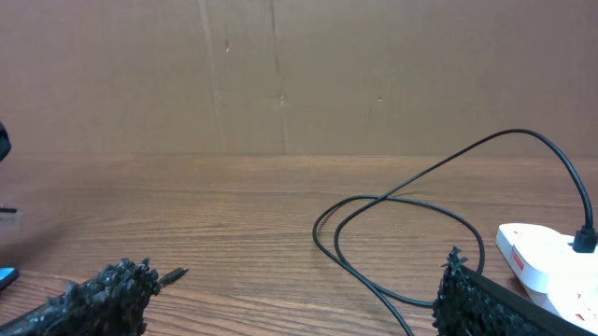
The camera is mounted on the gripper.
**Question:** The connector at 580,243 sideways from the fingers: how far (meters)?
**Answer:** 0.243m to the right

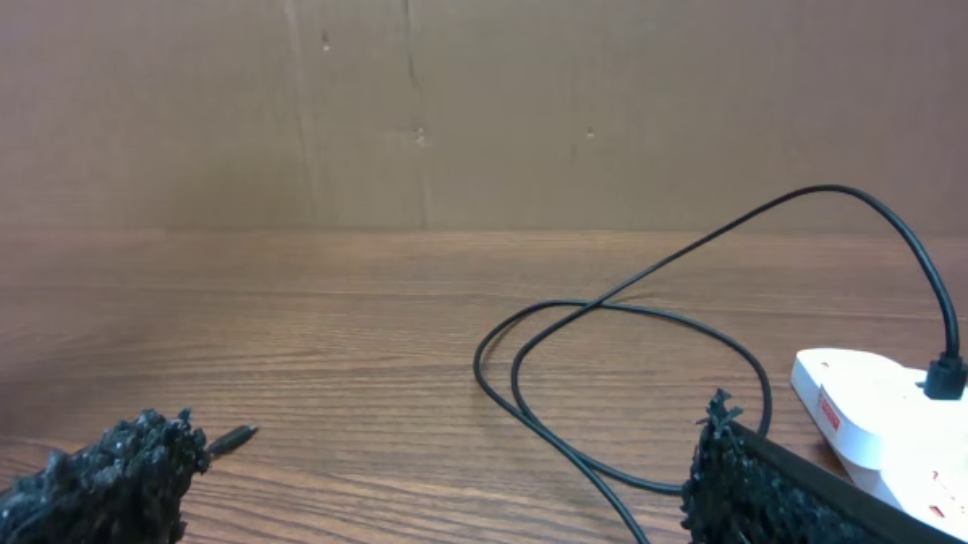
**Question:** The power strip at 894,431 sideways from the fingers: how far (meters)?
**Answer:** 0.219m to the right

